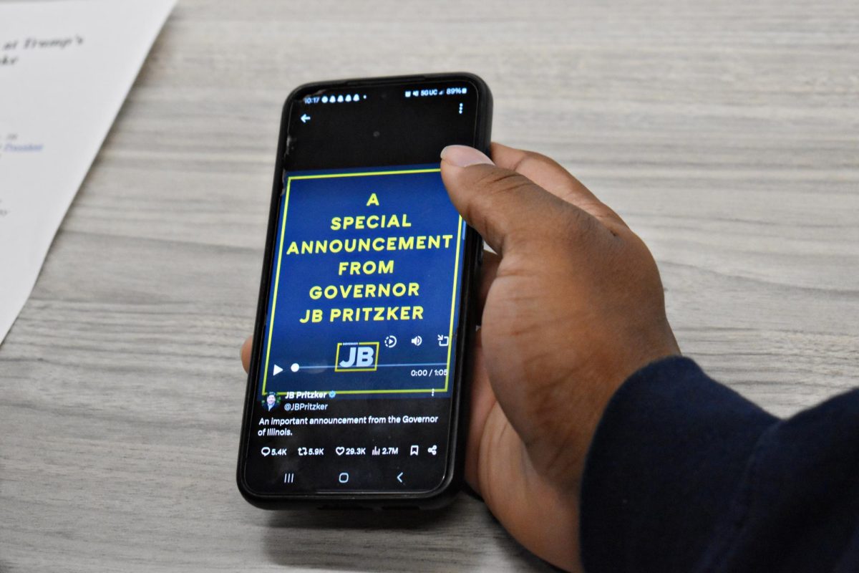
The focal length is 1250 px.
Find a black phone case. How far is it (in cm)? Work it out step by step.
Location: (463, 326)
Edge pixels: (356, 505), (408, 76)
Apparent span = sqrt((408 - 356)^2 + (505 - 76)^2) = 432 px
Physical span ≈ 14.6 cm
Distance from the camera = focal length * physical span / apparent span = 1250 * 14.6 / 432 = 42.2 cm
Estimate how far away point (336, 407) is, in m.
0.43
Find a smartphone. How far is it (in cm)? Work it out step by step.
Location: (364, 300)
Edge pixels: (340, 506), (388, 80)
Apparent span = sqrt((388 - 340)^2 + (506 - 80)^2) = 429 px
Physical span ≈ 15.2 cm
Distance from the camera = focal length * physical span / apparent span = 1250 * 15.2 / 429 = 44.3 cm
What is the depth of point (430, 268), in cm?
44.2
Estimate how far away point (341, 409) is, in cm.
43.0
